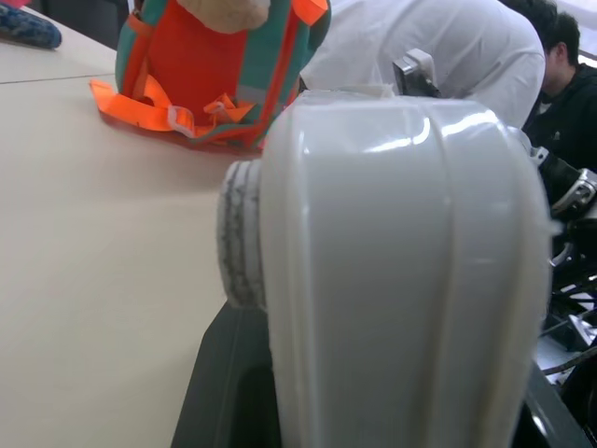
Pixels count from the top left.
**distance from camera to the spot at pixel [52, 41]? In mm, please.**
It's 425 millimeters away.

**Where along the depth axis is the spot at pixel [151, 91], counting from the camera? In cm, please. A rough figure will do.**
About 34 centimeters from the camera.

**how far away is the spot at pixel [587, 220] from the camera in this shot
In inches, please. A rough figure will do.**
The camera is 14 inches from the spot at pixel [587, 220].

